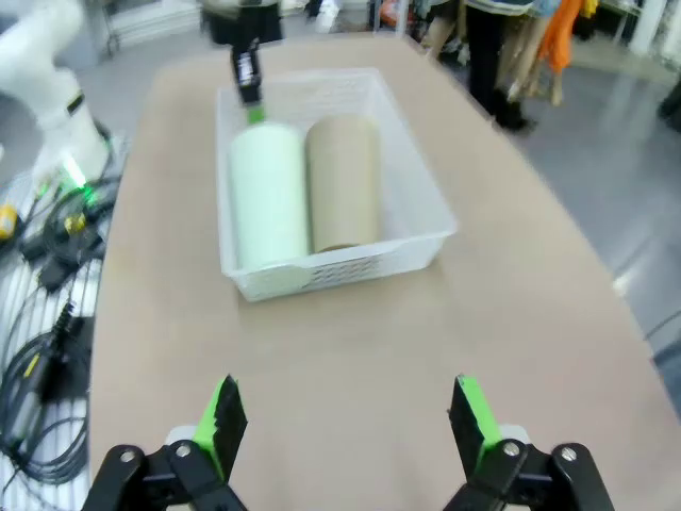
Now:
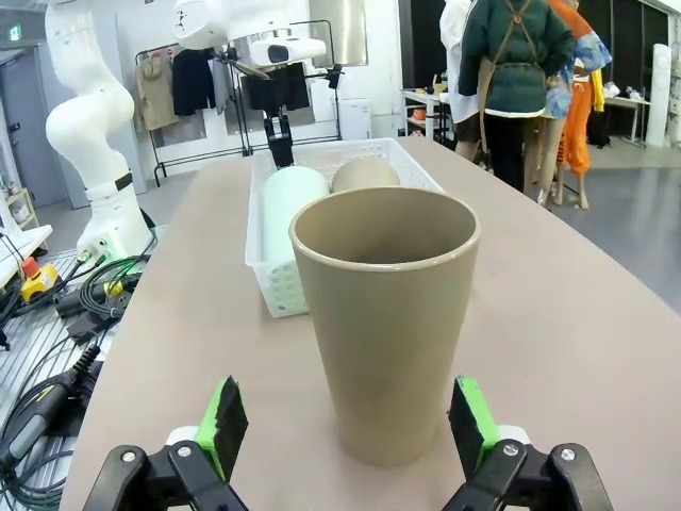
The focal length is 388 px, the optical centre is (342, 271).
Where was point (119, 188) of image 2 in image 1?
[71, 113]
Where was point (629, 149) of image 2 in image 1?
[610, 50]
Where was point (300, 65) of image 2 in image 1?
[272, 0]
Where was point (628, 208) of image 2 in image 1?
[601, 111]
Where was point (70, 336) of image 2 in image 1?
[41, 286]
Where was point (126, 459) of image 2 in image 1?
on the gripper
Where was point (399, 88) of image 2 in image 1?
out of view
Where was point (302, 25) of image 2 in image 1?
out of view
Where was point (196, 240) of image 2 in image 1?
[159, 187]
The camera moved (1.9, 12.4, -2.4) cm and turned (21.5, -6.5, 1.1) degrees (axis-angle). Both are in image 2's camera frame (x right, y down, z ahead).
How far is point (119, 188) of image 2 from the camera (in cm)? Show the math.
Same point in image 1: (71, 113)
Lens distortion: too large to triangulate
Estimated depth ≈ 71.4 cm
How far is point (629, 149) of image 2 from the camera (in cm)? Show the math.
Same point in image 1: (610, 50)
Lens distortion: too large to triangulate
Estimated depth ≈ 390.6 cm
